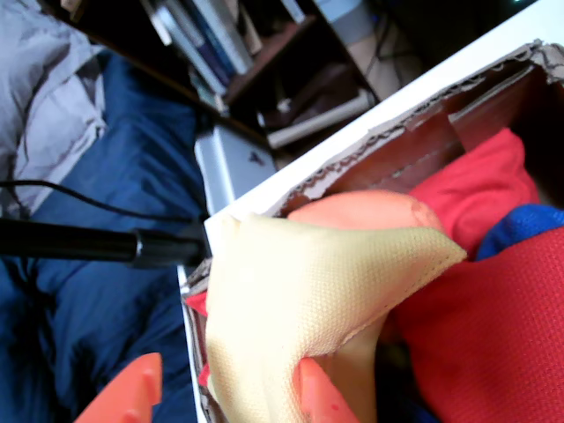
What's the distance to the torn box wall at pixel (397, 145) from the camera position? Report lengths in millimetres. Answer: 123 millimetres
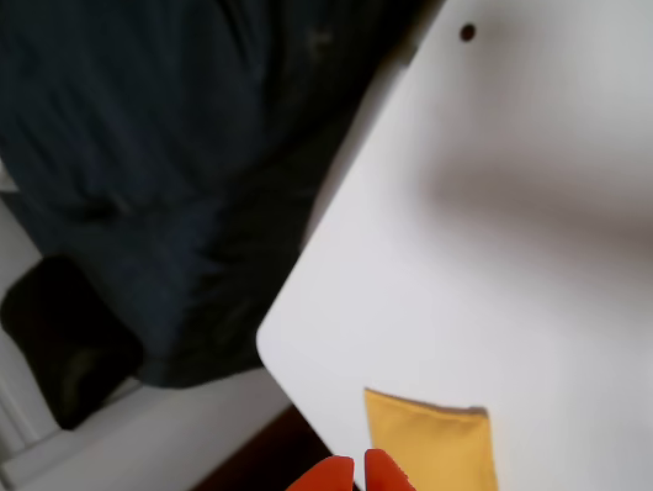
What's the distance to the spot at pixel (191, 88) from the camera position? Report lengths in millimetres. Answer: 373 millimetres
